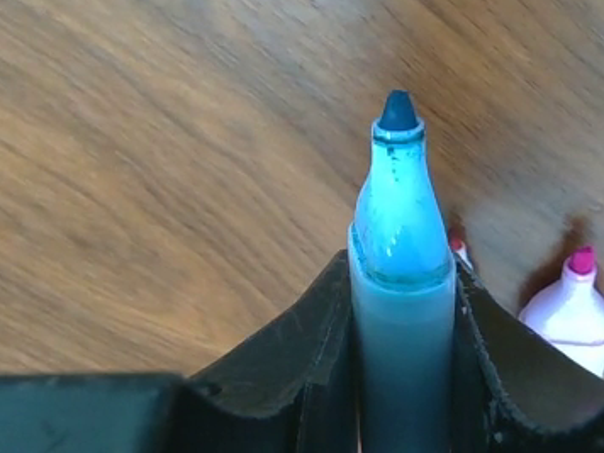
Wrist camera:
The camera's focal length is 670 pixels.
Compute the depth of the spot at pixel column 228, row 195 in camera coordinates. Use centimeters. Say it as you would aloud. Seventeen centimetres.
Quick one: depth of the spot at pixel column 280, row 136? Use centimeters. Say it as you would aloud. Fifteen centimetres.
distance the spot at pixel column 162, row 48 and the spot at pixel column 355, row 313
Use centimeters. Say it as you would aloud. Seven centimetres.
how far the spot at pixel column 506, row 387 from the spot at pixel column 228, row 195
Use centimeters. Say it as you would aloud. Eleven centimetres.
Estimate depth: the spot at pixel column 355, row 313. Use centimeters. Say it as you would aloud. Eleven centimetres.
